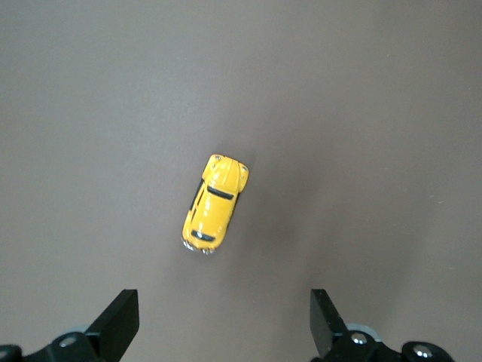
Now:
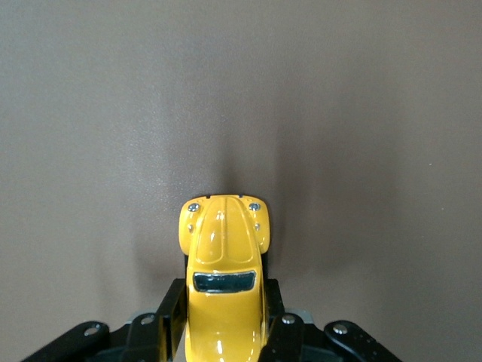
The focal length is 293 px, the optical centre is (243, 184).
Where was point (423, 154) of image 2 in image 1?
[334, 180]
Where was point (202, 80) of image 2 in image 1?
[253, 107]
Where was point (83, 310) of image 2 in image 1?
[151, 188]
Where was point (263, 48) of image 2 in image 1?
[284, 105]
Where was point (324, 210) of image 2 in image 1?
[282, 187]
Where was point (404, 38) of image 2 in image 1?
[344, 126]
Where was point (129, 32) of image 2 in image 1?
[229, 72]
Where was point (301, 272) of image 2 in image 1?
[260, 211]
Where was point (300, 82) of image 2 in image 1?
[294, 126]
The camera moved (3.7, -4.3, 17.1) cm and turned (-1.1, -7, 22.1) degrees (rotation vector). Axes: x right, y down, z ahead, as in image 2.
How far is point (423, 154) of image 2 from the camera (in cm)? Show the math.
Match in image 1: (334, 180)
Lens distortion: small
Corrected for the turn = (334, 180) rotated by (1.1, 7, -22.1) degrees = (364, 132)
Shift in x = 364 - 423 = -59 px
Pixels from centre = 364 - 243 = 121 px
Depth = (focal length * move right - pixels from centre * move ahead) / shift = (293 * 3.7 - 121 * 17.1) / (-59) = (1084.1 - 2069.1) / (-59) = -985 / (-59) = 16.7 cm
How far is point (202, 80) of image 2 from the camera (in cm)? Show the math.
Match in image 1: (253, 107)
Lens distortion: small
Corrected for the turn = (253, 107) rotated by (1.1, 7, -22.1) degrees = (257, 96)
Shift in x = 257 - 202 = 55 px
Pixels from centre = 257 - 243 = 14 px
Depth = (focal length * move right - pixels from centre * move ahead) / shift = (293 * 3.7 - 14 * 17.1) / 55 = (1084.1 - 239.4) / 55 = 844.7 / 55 = 15.4 cm
